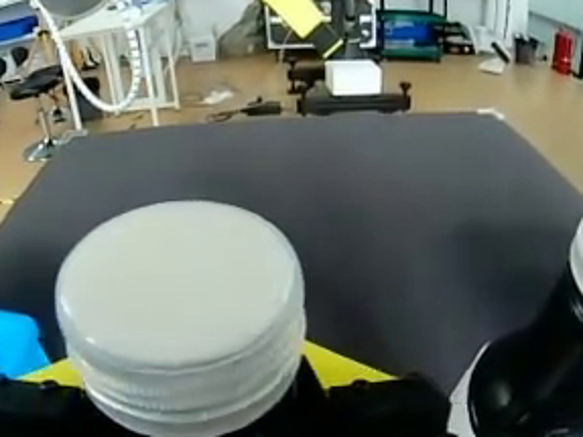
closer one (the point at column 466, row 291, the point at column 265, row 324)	point at column 265, row 324
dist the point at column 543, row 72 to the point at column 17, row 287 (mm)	4491
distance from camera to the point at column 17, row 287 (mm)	325
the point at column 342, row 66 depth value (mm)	2401
